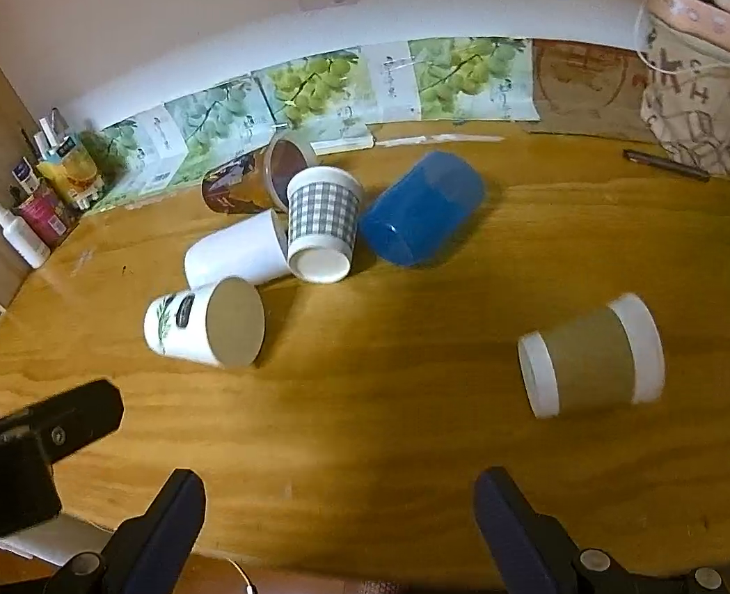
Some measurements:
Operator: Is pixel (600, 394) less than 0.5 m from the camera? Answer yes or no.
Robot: yes
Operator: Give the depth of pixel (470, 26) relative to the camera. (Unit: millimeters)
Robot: 438 mm
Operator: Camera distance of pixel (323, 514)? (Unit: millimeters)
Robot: 245 mm
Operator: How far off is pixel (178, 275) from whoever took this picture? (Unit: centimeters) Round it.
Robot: 42 cm
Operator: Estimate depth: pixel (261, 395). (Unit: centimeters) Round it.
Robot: 31 cm
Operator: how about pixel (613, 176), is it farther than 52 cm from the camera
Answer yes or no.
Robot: no
